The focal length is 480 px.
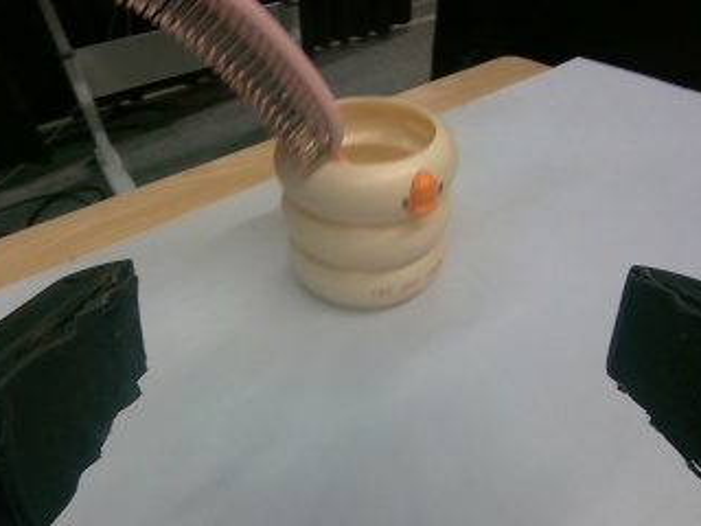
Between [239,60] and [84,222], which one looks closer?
[239,60]

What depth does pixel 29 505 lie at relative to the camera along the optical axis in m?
0.058

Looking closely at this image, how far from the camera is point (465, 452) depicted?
0.751 ft

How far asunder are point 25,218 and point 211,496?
155.1 cm

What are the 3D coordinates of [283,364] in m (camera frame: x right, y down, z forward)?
(-0.038, 0.057, 0.267)

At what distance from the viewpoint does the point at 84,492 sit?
21.5 cm

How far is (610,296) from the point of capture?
0.990ft

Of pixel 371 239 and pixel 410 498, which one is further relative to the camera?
pixel 371 239

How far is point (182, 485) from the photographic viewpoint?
0.218 meters

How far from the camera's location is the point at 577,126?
1.529 feet

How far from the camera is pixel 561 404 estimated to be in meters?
0.247

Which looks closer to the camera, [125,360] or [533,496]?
[125,360]

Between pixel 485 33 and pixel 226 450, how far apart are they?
145.7cm

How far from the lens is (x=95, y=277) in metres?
0.078

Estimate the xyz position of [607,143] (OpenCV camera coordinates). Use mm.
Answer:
(233, -108, 439)

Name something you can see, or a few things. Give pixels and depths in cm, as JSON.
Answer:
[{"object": "comb", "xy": [242, 58], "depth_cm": 19.5}]

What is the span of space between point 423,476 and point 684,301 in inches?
6.73

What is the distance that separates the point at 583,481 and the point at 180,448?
190 millimetres
